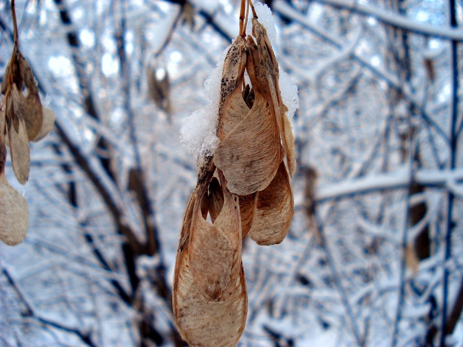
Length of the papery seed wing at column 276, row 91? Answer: about 3.6 cm
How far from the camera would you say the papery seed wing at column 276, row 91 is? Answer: about 9.4 cm
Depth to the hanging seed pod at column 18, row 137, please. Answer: about 10.9 cm
